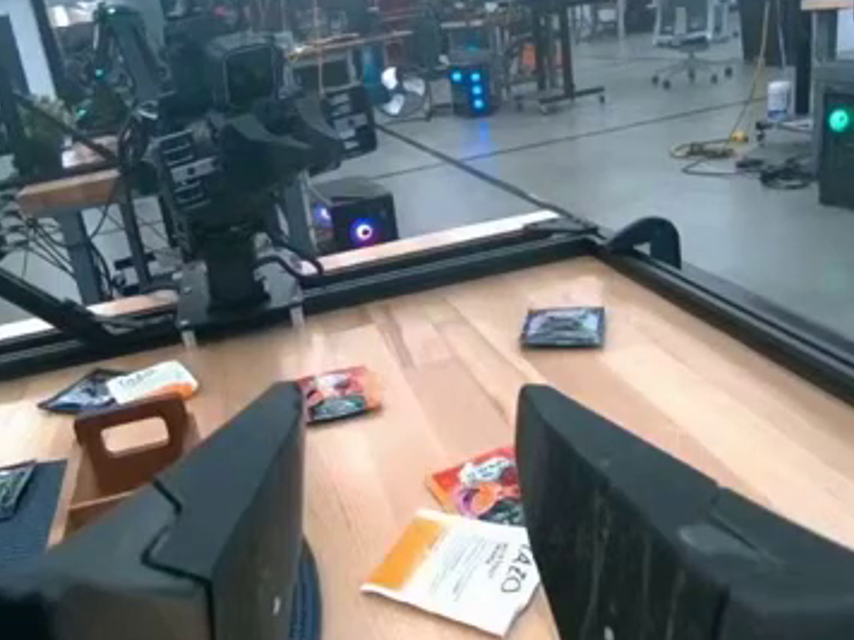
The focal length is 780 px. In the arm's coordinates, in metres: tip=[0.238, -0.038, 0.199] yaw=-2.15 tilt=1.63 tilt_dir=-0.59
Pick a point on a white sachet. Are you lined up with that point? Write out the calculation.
White sachet: pixel (464, 571)
Going straight down, the gripper lands: below the image
Error right in the image ≈ 0.016 m
Error up in the image ≈ 0.236 m
Image right, in the arm's axes = (cos(yaw), sin(yaw)) = (cos(-2.15), sin(-2.15)) = (-0.547, -0.837)
Image up, in the arm's axes = (-sin(yaw), cos(yaw)) = (0.837, -0.547)
Move = error right · image right + error up · image up = 0.016 · (-0.547, -0.837) + 0.236 · (0.837, -0.547) = (0.189, -0.142) m
Target = tip + move = (0.238, -0.038) + (0.189, -0.142) = (0.427, -0.180) m
Distance to move = √(0.189² + (-0.142)²) = 0.236 m
Lined up (within 0.02 m)? 0.236 ≥ 0.02, so no
